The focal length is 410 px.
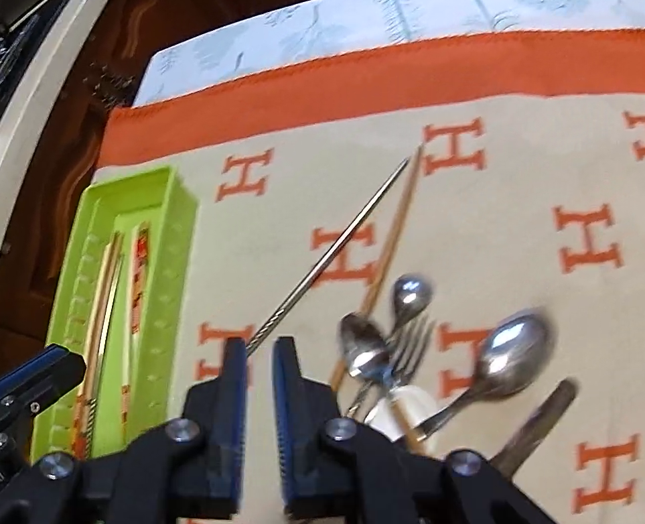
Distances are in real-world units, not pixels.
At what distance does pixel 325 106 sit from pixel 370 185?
93mm

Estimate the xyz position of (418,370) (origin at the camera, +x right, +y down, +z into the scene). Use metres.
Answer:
(0.061, 0.067, 0.243)

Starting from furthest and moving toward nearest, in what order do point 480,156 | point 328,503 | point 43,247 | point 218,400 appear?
point 43,247
point 480,156
point 218,400
point 328,503

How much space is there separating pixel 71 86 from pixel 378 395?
0.570 metres

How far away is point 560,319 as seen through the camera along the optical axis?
0.222 metres

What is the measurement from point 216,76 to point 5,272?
343 mm

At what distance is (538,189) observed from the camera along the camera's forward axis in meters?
0.254

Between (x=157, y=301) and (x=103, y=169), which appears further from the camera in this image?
(x=103, y=169)

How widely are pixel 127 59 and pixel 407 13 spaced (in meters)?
0.502

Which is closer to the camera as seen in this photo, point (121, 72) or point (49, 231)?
point (49, 231)

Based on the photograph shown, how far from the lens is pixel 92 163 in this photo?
1.720 ft

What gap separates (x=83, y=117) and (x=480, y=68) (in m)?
0.531

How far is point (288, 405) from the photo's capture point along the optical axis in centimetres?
9.3

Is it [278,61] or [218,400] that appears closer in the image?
[218,400]

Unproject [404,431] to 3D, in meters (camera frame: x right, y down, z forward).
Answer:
(0.050, 0.099, 0.223)

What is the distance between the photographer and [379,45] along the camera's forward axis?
1.148ft

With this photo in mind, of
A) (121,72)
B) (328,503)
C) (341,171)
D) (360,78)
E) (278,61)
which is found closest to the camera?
(328,503)

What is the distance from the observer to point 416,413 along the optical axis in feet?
0.751

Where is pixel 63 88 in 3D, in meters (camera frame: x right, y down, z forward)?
(-0.363, -0.249, 0.459)

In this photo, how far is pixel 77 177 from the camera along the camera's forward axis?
0.497 metres

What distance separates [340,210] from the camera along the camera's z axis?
0.299 meters

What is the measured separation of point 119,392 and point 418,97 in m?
0.350

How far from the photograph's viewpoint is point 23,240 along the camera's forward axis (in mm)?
403
